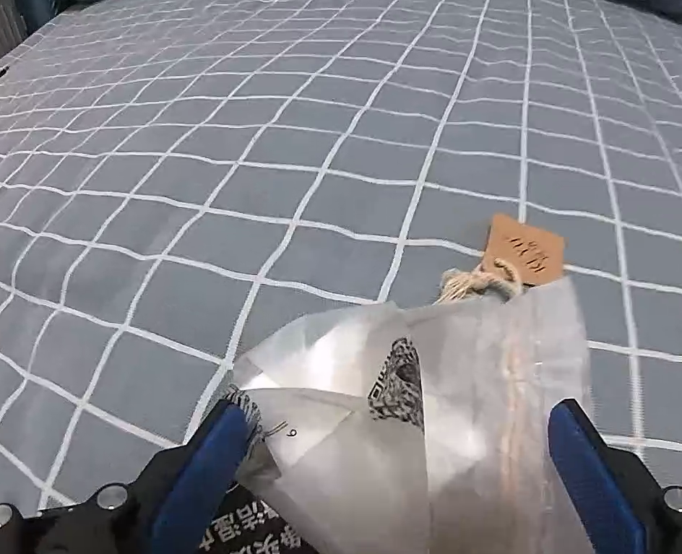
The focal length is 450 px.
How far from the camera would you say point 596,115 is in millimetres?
252

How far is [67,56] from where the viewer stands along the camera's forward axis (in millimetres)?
453

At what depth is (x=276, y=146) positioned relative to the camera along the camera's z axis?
0.240 metres

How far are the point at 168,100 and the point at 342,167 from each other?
0.173m

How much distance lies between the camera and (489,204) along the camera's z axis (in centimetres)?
19.7

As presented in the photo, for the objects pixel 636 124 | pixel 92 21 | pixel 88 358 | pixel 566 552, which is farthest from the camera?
pixel 92 21

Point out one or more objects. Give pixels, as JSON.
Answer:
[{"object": "clear plastic bag", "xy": [420, 435]}]

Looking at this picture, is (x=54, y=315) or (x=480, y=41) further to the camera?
(x=480, y=41)

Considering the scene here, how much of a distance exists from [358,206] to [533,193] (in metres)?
0.086

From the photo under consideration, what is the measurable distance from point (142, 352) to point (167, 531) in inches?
4.12

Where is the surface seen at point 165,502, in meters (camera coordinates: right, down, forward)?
(-0.033, 0.040, 0.069)

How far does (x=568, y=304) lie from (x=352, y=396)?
0.281ft

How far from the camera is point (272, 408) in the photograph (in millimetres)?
103

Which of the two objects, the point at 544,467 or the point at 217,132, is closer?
the point at 544,467

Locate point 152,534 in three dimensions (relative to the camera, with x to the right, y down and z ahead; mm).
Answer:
(-34, 43, 62)

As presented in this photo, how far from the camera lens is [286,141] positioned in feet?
0.797

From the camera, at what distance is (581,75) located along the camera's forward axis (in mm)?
297

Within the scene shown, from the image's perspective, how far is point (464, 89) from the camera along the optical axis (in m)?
0.279
